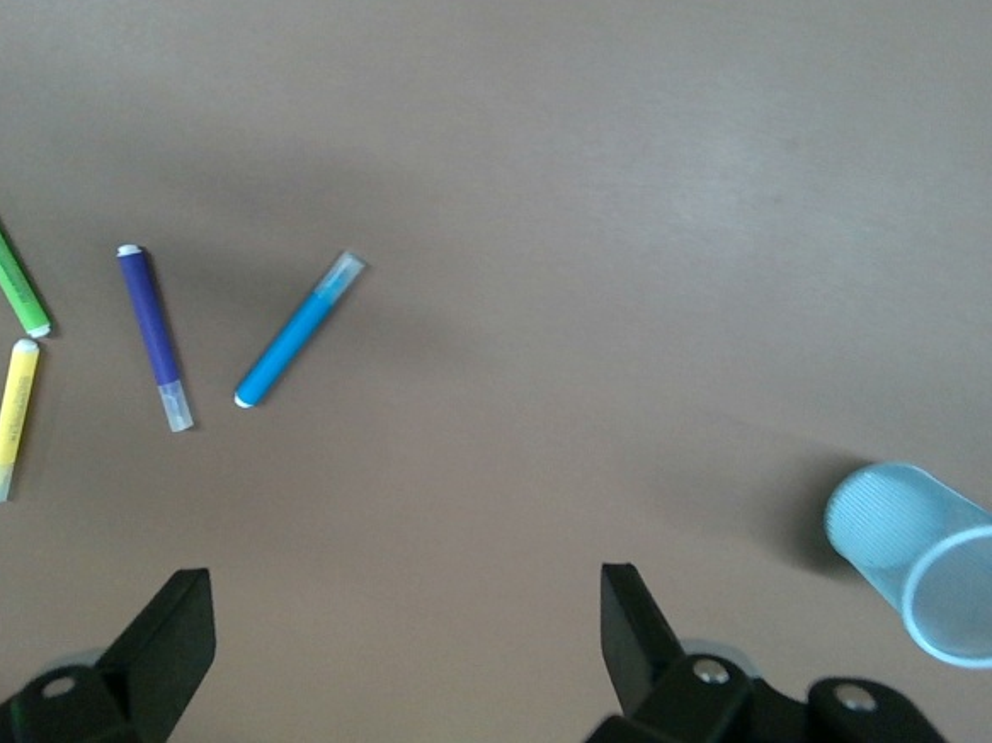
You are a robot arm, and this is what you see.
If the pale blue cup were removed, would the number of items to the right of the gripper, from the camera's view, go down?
yes

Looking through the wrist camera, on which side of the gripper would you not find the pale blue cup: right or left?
left

